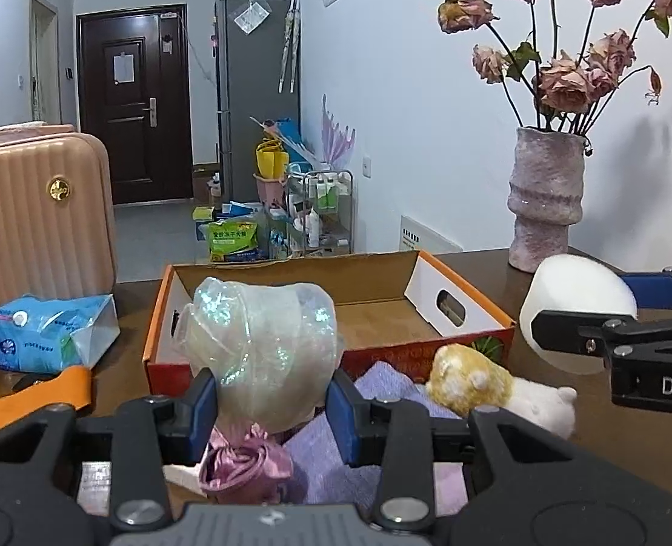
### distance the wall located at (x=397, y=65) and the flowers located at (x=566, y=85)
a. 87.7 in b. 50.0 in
b

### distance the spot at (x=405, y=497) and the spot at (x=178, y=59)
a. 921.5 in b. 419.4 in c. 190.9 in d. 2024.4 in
c

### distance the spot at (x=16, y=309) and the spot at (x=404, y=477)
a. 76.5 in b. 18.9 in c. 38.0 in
b

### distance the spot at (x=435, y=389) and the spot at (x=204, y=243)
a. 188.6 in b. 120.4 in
b

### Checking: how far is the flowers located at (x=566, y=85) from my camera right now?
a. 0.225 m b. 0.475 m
b

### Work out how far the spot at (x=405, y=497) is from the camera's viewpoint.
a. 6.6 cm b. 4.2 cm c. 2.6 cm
a

